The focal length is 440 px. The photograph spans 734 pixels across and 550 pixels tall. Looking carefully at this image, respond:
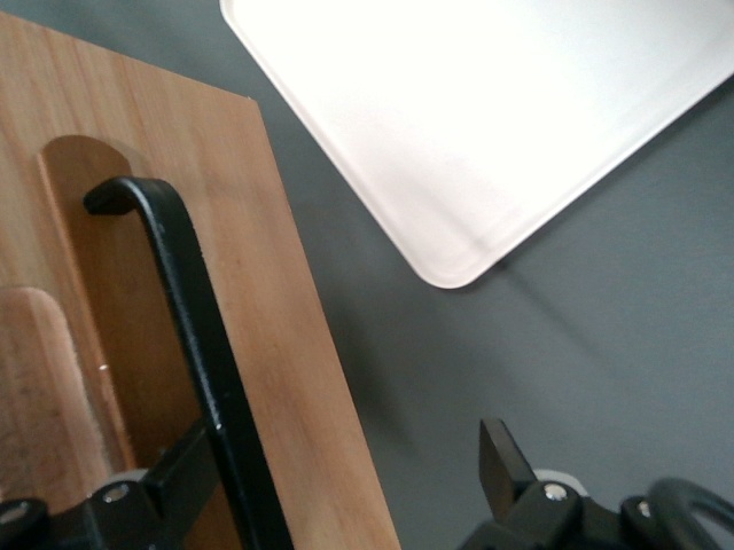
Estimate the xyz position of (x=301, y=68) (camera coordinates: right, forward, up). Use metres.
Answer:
(-0.066, 0.405, 0.191)

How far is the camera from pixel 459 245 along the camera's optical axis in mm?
355

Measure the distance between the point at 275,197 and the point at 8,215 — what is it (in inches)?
4.69

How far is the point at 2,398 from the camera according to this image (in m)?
0.122

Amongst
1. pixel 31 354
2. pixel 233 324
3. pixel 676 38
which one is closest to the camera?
pixel 31 354

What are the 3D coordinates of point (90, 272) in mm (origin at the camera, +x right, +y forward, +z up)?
(-94, 146, 1)

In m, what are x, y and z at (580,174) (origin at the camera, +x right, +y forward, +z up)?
(0.146, 0.307, 0.070)

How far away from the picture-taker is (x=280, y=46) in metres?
0.412

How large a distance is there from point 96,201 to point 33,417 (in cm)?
6.9

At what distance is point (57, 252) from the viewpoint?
14.2 cm

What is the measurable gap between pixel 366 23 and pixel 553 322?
28.8 centimetres

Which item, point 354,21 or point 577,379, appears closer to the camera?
point 577,379

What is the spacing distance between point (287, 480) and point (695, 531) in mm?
146

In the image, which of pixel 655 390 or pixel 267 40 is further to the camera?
pixel 267 40

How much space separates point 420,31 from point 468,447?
34.8 cm

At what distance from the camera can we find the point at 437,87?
348 mm

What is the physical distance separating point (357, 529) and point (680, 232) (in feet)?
0.880

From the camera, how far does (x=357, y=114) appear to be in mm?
384

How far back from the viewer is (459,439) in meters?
0.384

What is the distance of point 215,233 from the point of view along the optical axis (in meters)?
0.197

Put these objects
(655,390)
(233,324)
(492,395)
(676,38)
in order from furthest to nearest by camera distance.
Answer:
(492,395)
(655,390)
(676,38)
(233,324)

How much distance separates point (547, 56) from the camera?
308 mm

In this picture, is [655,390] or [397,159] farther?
[397,159]
